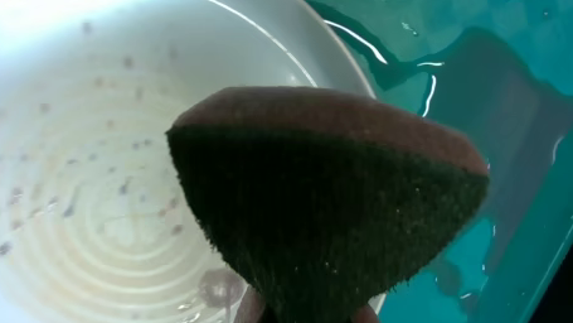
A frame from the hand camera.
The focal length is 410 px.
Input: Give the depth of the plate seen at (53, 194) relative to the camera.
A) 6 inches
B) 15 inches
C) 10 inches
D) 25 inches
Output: A
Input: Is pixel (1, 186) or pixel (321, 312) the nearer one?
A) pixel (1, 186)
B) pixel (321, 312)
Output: B
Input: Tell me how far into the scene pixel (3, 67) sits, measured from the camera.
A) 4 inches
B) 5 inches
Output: B
